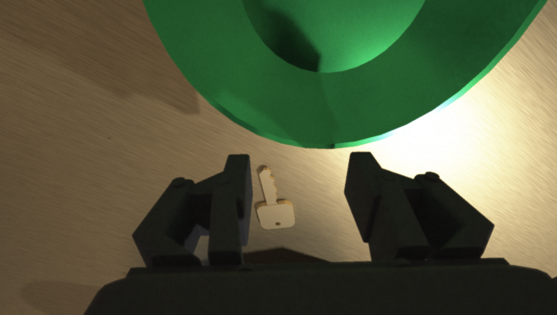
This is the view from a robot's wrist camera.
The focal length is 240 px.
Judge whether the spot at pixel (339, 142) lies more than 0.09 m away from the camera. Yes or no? yes
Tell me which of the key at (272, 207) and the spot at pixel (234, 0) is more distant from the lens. That would be the key at (272, 207).
